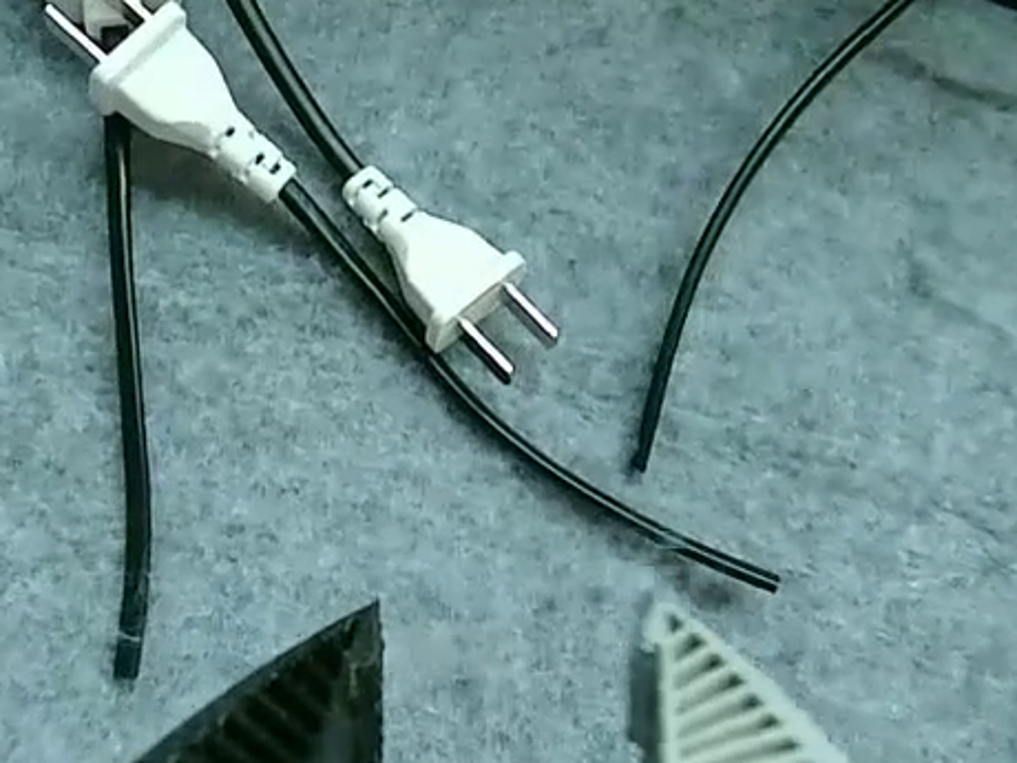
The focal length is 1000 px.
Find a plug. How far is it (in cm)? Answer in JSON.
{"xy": [458, 279], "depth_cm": 19.7}
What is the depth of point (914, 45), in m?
0.225
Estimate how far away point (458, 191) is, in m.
0.212
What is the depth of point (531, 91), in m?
0.216
